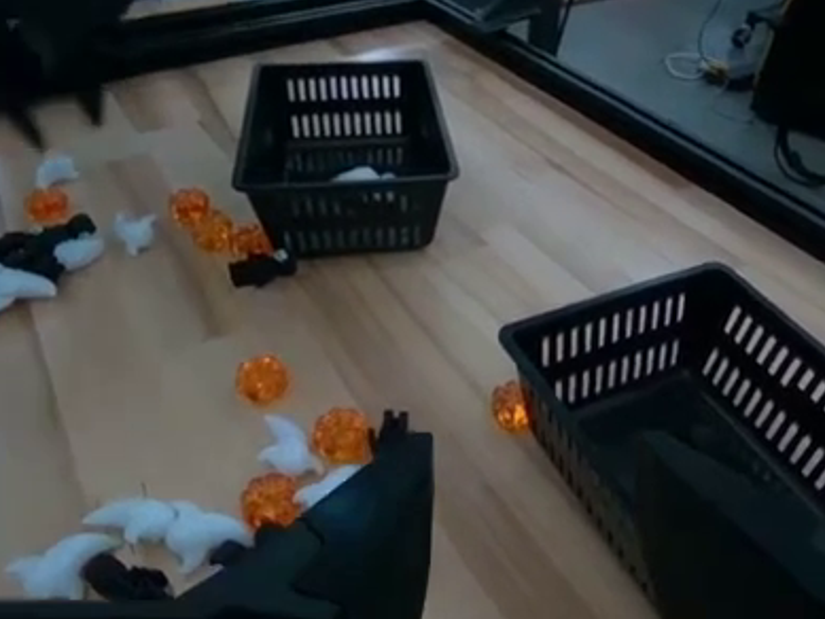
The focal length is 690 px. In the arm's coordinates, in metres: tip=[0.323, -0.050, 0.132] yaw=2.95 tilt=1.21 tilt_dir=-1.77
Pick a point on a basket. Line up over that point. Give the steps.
Basket: pixel (340, 117)
Where the gripper would land: below the image
Error right in the image ≈ -0.095 m
Error up in the image ≈ 0.353 m
Image right, in the arm's axes = (cos(yaw), sin(yaw)) = (cos(2.95), sin(2.95)) = (-0.982, 0.190)
Image up, in the arm's axes = (-sin(yaw), cos(yaw)) = (-0.190, -0.982)
Move = error right × image right + error up × image up = -0.095 × (-0.982, 0.190) + 0.353 × (-0.190, -0.982) = (0.026, -0.365) m
New position = tip + move = (0.323, -0.050) + (0.026, -0.365) = (0.349, -0.415) m
Length of the move = √(0.026² + (-0.365)²) = 0.366 m
Lined up before moving (within 0.02 m)? 0.366 ≥ 0.02, so no
